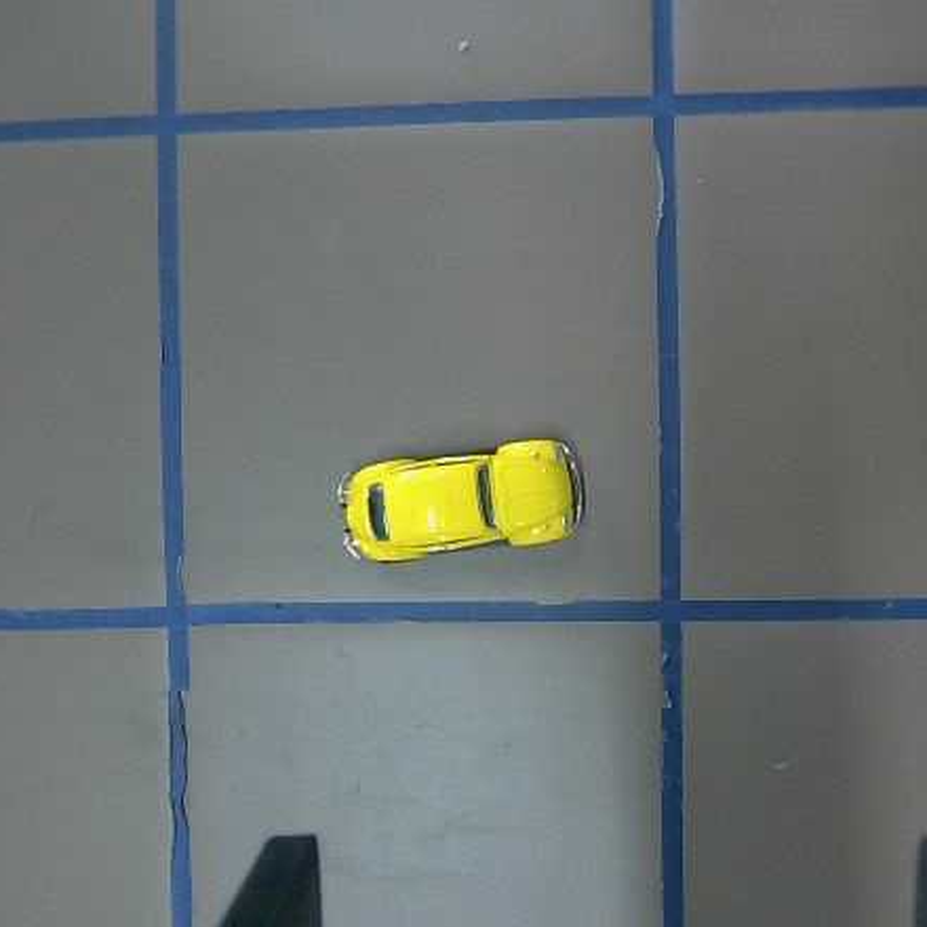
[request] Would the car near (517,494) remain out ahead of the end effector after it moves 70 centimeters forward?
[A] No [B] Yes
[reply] [A] No
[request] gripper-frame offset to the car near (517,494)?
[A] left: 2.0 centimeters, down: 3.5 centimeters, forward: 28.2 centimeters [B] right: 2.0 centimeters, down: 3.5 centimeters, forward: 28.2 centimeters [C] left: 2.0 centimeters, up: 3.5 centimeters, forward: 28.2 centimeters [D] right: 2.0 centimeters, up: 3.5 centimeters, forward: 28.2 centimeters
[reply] [C] left: 2.0 centimeters, up: 3.5 centimeters, forward: 28.2 centimeters
